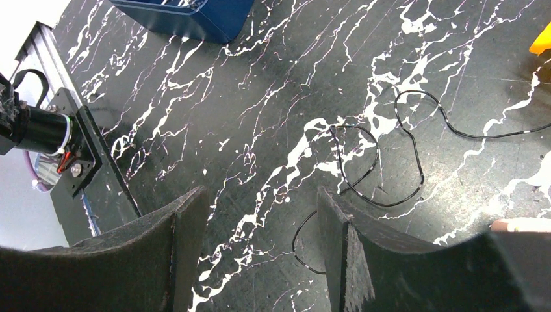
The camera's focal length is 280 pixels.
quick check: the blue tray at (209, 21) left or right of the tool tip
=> Left.
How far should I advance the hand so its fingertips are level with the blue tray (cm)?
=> Roughly 20 centimetres.
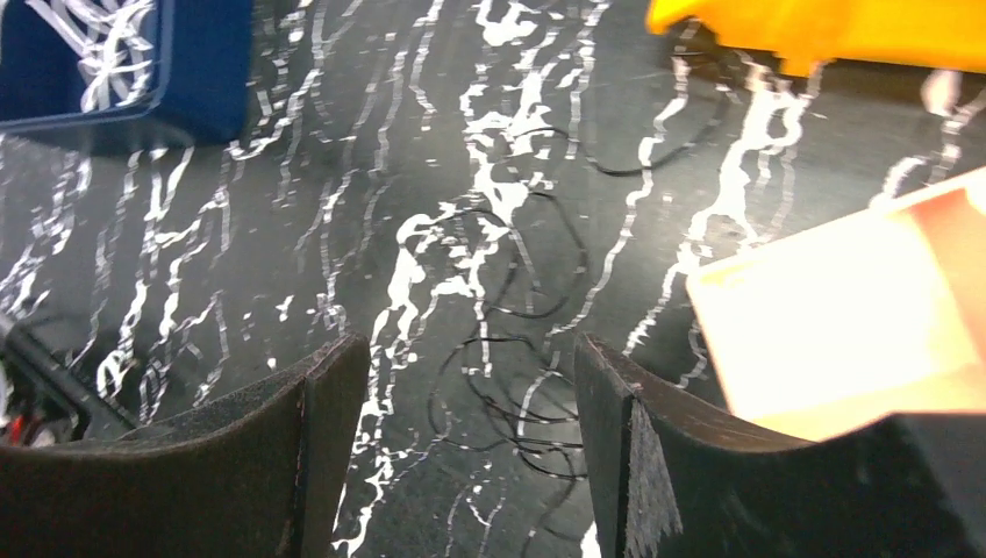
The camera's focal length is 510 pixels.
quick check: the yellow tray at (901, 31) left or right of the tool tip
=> Right.
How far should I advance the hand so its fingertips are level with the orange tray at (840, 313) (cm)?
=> Roughly 3 centimetres.
